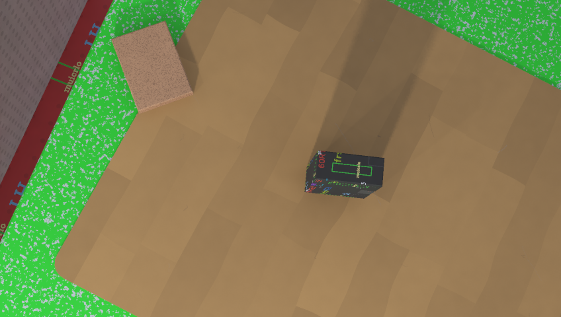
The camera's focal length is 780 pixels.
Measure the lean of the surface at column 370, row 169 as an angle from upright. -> 90 degrees
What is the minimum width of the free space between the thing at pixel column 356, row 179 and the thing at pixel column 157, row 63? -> 0.107 m
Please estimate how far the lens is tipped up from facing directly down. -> 11 degrees
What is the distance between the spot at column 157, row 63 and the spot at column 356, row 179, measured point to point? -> 0.187 m
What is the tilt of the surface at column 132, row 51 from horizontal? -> 0 degrees
